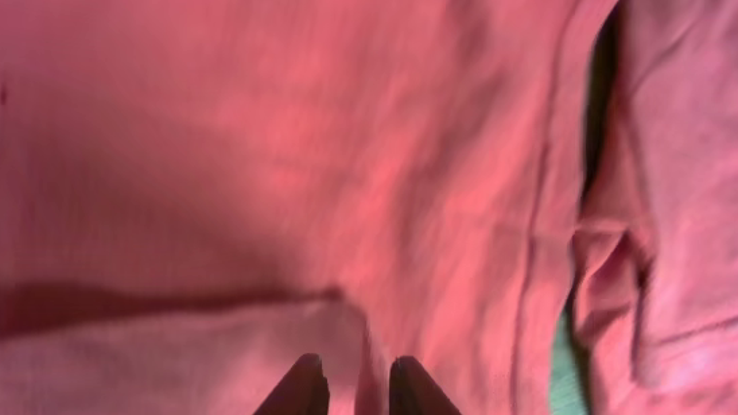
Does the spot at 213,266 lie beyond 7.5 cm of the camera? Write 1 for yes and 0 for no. 1
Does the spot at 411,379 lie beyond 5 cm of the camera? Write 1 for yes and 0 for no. 1
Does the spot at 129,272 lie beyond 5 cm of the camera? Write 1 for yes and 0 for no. 1
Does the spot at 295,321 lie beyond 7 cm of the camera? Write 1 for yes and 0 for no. 1
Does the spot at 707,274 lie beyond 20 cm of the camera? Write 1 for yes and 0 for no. 0
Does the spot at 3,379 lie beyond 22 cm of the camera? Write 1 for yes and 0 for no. 0
